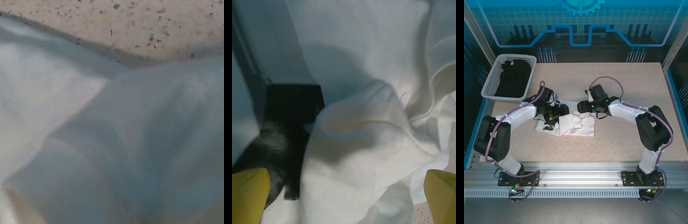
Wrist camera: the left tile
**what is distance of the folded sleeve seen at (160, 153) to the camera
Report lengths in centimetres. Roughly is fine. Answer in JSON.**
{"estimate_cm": 12}

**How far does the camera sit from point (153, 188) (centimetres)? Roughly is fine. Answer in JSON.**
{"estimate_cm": 12}

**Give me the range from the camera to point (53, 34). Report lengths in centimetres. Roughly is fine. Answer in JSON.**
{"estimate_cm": 19}

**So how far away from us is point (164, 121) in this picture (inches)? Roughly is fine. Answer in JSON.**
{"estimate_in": 5}

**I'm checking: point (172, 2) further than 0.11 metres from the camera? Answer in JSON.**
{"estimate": true}

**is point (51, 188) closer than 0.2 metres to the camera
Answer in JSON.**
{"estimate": true}

